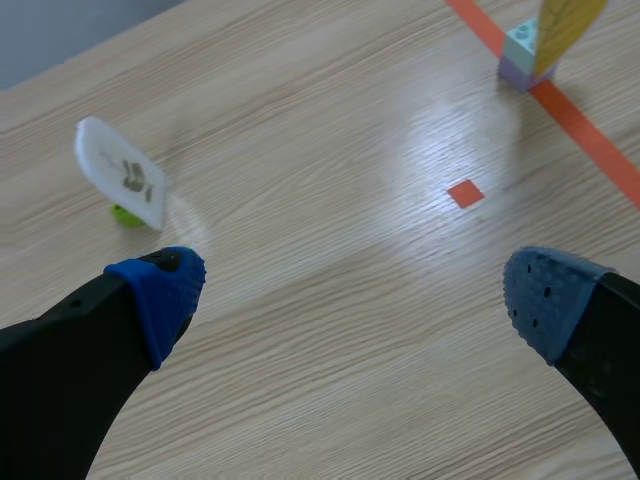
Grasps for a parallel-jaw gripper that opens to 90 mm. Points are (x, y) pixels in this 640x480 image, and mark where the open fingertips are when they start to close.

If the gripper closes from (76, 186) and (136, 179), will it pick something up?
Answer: Yes

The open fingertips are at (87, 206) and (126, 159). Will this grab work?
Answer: No

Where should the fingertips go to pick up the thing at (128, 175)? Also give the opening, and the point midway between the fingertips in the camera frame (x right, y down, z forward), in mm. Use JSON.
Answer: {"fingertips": [[101, 207], [117, 120]], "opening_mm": 80, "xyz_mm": [-167, -67, 304]}

